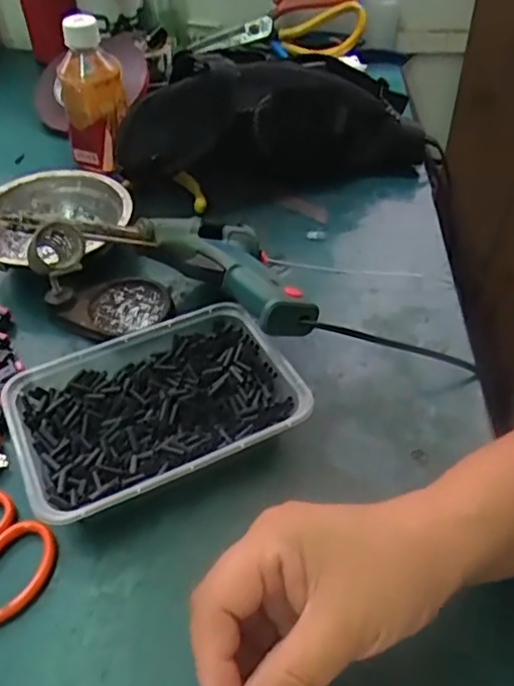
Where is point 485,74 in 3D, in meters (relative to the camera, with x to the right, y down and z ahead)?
(0.280, -0.329, 0.749)

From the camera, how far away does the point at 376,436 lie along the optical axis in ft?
1.26

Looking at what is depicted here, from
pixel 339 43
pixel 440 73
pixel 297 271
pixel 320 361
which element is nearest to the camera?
pixel 320 361

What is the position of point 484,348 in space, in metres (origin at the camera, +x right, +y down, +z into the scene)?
(0.382, 0.009, 1.030)

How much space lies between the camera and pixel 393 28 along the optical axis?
669 millimetres

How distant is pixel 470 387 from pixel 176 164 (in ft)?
1.01

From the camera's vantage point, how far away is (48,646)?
30.1cm

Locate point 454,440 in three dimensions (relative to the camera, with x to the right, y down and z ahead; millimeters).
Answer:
(123, 61, 382)

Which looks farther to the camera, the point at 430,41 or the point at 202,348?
the point at 430,41

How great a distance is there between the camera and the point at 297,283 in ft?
1.62

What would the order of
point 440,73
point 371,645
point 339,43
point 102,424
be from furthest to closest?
1. point 440,73
2. point 339,43
3. point 102,424
4. point 371,645

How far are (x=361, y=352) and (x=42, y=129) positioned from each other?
44.7 cm

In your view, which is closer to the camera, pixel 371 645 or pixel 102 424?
pixel 371 645

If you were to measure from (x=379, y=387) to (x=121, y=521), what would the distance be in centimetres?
18.6

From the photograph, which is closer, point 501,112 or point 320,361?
point 320,361

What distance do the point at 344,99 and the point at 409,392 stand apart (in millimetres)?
272

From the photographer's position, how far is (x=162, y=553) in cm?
33.6

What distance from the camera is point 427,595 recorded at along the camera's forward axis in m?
0.23

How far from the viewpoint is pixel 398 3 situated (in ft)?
2.05

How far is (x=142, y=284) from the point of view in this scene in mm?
482

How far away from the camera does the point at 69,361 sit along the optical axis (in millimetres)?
385

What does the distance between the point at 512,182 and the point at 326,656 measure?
2.433 ft

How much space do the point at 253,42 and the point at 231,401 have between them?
521 millimetres
